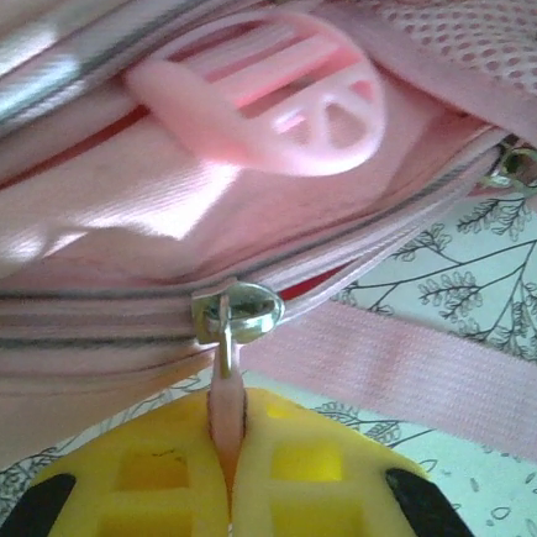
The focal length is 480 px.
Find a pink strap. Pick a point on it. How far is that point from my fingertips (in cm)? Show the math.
Where the fingertips would meet: at (230, 417), depth: about 9.4 cm
Pink strap: at (385, 364), depth: about 12.9 cm
Ahead = object depth - fingertip depth = 12.9 - 9.4 = 3.5 cm
Right of the fingertips: about 4.3 cm
Down from the fingertips: about -0.1 cm
Total distance = sqrt(ahead^2 + right^2 + down^2) = sqrt(3.5^2 + 4.3^2 + (-0.1)^2) = 5.5 cm
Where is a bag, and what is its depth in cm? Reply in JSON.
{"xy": [127, 136], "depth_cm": 8.2}
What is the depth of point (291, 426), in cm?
7.6
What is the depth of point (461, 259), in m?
0.140
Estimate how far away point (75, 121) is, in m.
0.081
